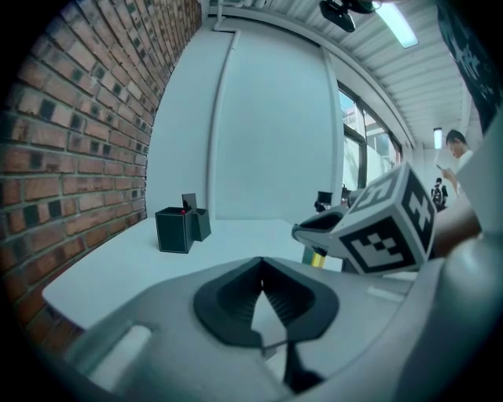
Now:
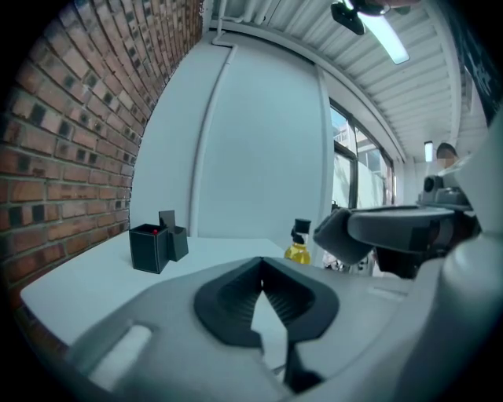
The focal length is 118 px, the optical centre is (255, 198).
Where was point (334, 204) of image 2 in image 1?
[344, 187]
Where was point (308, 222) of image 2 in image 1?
[330, 193]
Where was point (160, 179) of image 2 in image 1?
[176, 166]
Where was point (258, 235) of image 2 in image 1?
[272, 217]
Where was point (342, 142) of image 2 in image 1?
[350, 125]
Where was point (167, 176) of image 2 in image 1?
[182, 163]
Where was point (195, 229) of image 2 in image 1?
[213, 213]
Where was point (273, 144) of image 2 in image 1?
[285, 128]
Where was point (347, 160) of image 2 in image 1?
[356, 143]
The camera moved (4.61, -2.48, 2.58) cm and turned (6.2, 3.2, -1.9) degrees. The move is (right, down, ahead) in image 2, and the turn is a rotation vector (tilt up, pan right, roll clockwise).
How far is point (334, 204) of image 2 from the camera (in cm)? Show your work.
Same point in image 1: (344, 187)
Lens distortion: too large to triangulate
Estimated depth ≈ 121.4 cm
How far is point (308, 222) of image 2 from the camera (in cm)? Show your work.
Same point in image 1: (330, 193)
Lens distortion: too large to triangulate
Estimated depth ≈ 21.3 cm
